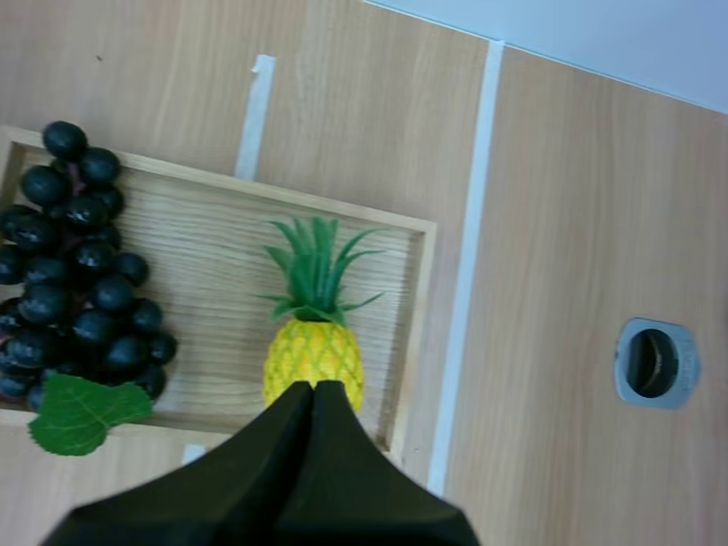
Camera-to-spot at (660, 316) range, in cm? Roughly is fine. Answer in JSON. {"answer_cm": 36}
Note to self: check how much farther the spot at (600, 520) is from the camera than the spot at (263, 308). (Unit: cm) Roughly is fine. Answer in JSON. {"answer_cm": 5}
Distance from the spot at (263, 308) to the spot at (573, 332), in cm? Roughly is fine. Answer in JSON. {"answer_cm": 23}
State how much farther from the camera the spot at (695, 506) is than the spot at (290, 98). (Unit: cm) Roughly is fine. Answer in JSON. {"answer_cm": 6}
How far does the spot at (572, 503) lie from the point of view of this shot, in cm? Roughly is fine. Answer in JSON. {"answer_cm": 33}
Give me the range from the camera to the spot at (573, 332). (Unit: cm) Roughly is fine. Answer in JSON. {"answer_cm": 34}
